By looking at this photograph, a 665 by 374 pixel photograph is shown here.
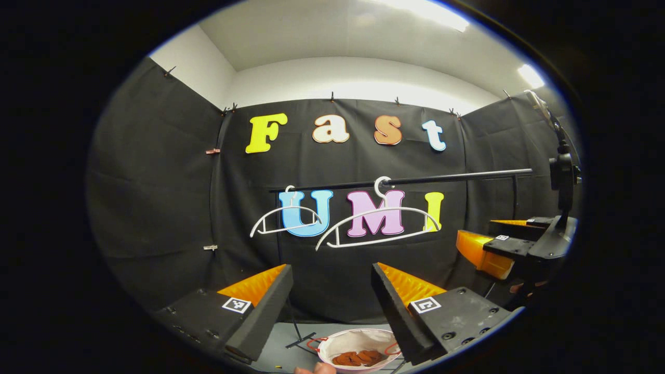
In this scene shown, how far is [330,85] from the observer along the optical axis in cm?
107.5

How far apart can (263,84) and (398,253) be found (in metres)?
1.810

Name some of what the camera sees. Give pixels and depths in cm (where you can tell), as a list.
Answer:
- clothes [361, 357]
- dark rail [405, 181]: 36.9 cm
- white ceiling [337, 41]
- floor [280, 353]

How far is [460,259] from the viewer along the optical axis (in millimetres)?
852

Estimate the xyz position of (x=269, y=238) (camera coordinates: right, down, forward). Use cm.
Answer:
(-37.2, 32.8, 90.5)

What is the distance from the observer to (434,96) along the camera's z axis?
978 millimetres

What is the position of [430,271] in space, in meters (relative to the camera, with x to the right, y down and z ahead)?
(0.676, 0.627, 0.854)

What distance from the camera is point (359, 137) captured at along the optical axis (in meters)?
0.976

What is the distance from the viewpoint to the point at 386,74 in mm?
1067

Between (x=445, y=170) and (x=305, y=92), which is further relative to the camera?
(x=305, y=92)

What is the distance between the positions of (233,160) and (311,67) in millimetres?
1150

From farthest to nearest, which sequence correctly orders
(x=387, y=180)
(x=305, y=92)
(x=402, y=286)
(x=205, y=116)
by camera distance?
(x=305, y=92), (x=205, y=116), (x=387, y=180), (x=402, y=286)

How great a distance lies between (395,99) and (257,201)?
49.48 inches

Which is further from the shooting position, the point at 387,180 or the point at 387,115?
the point at 387,115

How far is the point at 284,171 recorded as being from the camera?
0.947 meters

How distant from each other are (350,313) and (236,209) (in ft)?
3.668

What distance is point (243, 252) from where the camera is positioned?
35.02 inches

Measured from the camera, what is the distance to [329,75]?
3.598ft
